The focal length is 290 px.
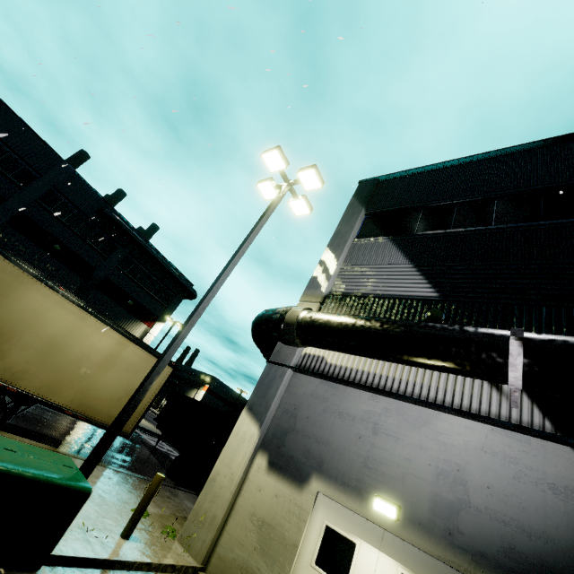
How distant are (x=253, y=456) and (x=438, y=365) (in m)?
5.27

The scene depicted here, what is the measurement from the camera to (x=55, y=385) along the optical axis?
8336 millimetres

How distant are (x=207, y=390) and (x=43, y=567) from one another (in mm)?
60279

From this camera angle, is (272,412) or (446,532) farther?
(272,412)

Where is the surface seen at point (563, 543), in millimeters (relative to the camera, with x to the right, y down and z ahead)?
(4233, 3917, 4391)

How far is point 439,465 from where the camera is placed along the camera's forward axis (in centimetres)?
571

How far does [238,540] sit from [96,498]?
3.57m

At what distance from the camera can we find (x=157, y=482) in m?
6.33

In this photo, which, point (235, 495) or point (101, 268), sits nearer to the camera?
point (235, 495)

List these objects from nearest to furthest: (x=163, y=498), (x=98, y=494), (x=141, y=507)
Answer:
(x=141, y=507) → (x=98, y=494) → (x=163, y=498)

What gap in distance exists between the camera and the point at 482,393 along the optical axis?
616cm

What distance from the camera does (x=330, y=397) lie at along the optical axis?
777 cm

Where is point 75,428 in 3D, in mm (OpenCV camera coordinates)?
(-9924, 6637, 13484)

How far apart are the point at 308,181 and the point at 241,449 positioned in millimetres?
8051

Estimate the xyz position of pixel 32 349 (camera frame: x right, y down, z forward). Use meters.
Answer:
(-7.03, 1.72, 7.93)

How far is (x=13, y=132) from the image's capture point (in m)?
22.8

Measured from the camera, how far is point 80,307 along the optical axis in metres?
8.74

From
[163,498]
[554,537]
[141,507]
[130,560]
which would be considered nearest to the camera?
[554,537]

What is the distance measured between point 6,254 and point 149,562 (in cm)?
796

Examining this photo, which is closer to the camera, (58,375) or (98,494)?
(98,494)

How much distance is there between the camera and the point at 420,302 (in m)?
8.34

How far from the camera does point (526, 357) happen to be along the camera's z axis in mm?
4871

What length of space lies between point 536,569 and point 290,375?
6.00m
